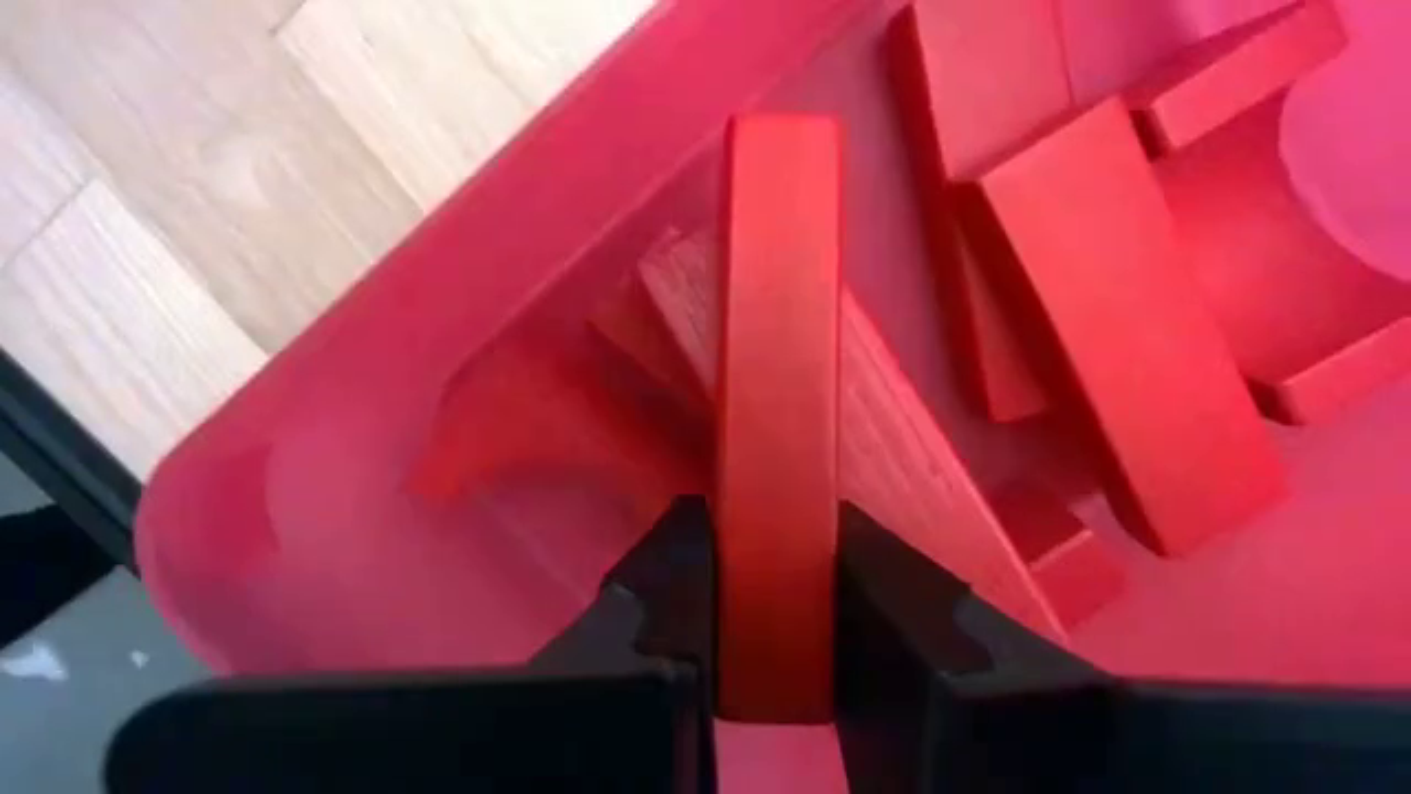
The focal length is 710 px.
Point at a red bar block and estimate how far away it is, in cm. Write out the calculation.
Location: (1065, 208)
Edge pixels: (1034, 144), (1223, 531)
Apparent size = √((1223 - 1034)² + (531 - 144)²) = 431 px
Real size ≈ 7.0 cm
Depth = focal length · real size / apparent size = 710 · 7.0 / 431 = 11.5 cm
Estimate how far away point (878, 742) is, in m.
0.072
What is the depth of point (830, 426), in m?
0.085
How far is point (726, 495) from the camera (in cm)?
8.4
